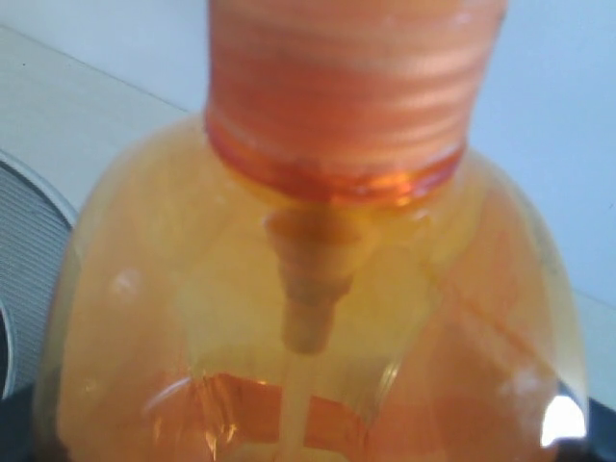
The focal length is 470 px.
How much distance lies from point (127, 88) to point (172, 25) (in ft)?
0.26

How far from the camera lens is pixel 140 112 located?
1.349 ft

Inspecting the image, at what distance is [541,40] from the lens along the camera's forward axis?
344 millimetres

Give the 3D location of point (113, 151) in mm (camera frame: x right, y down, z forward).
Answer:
(-147, -45, 361)

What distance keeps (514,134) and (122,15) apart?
13.20 inches

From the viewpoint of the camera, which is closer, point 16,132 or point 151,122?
point 16,132

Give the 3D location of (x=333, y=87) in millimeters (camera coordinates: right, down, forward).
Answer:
(21, -97, 375)

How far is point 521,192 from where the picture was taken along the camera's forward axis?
1.405 ft

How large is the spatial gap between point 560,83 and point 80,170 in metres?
0.36

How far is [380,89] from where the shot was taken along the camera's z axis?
1.225ft

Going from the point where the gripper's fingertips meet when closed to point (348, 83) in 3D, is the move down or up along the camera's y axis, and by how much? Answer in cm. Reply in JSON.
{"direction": "up", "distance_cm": 13.2}

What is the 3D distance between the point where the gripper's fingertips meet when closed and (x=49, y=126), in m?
0.31

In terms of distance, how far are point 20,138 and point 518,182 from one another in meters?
0.40

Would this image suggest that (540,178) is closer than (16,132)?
No

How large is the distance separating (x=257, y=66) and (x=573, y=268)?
14.33 inches

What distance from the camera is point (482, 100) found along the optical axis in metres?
0.38

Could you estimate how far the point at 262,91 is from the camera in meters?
0.38

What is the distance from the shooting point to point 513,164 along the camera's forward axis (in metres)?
0.41

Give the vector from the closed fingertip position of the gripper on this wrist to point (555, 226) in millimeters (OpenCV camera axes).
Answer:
(234, -17, 328)

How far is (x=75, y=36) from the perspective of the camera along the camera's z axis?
40.9 centimetres

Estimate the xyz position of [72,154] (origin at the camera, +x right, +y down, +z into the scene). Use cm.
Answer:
(-16.7, -4.0, 34.1)

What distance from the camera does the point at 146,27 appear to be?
39.2 centimetres

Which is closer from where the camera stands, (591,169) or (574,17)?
(574,17)

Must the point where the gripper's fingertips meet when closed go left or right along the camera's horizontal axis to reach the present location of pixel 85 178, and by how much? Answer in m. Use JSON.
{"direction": "left", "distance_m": 0.152}

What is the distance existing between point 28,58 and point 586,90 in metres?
0.45
